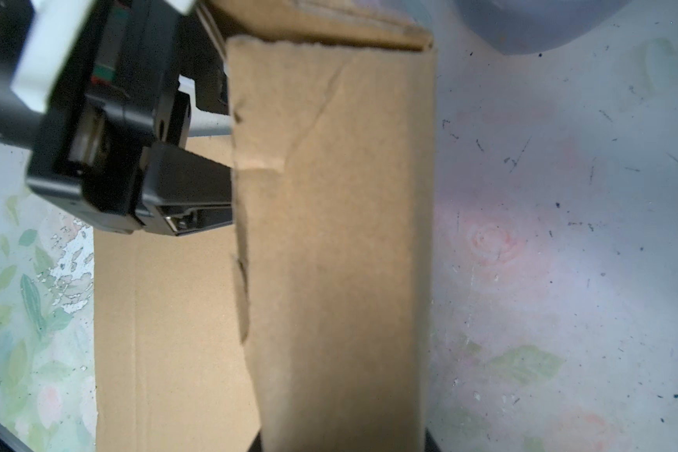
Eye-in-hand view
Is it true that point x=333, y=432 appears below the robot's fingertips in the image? yes
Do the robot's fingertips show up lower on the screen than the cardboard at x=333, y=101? yes
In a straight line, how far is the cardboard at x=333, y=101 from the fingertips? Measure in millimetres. 88 mm
